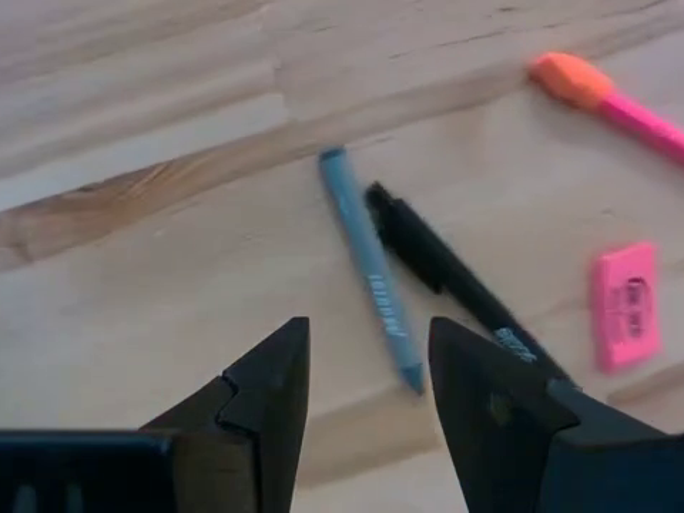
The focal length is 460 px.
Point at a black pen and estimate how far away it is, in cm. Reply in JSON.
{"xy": [458, 289], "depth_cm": 15.4}
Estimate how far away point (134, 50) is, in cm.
12.2
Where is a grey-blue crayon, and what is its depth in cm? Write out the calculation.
Position in the image: (369, 274)
Edges: (328, 150), (419, 393)
Span in the image = sqrt((419 - 328)**2 + (393 - 150)**2) = 259 px
Actual span ~ 8.9 cm
Depth = focal length * actual span / span in the image = 460 * 8.9 / 259 = 15.8 cm
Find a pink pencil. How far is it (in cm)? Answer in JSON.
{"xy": [674, 131], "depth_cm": 15.7}
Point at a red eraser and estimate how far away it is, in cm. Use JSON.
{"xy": [624, 302], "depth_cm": 17.0}
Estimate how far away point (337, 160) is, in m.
0.14
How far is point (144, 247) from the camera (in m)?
0.13
